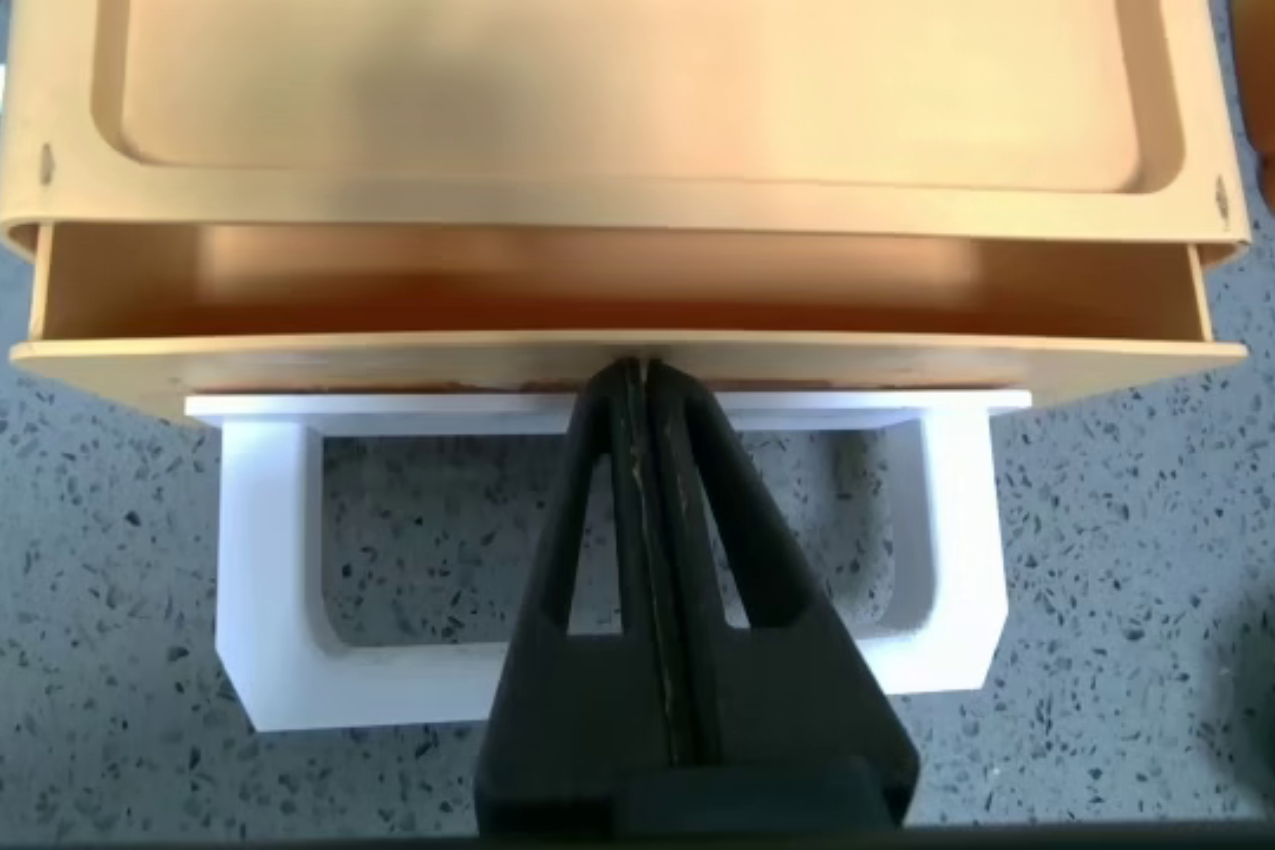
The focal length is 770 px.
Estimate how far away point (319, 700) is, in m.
0.132
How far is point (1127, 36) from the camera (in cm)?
13.2
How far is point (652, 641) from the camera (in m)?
0.080
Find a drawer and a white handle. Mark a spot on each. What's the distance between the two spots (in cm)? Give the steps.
Drawer: pixel (180, 308), depth: about 13.0 cm
White handle: pixel (317, 683), depth: about 13.2 cm
Gap in the image plane: about 6.9 cm
Depth gap = 13.2 - 13.0 = 0.2 cm
Total distance = sqrt(gap in the image plane^2 + depth gap^2) = sqrt(6.9^2 + 0.2^2) = 6.9 cm
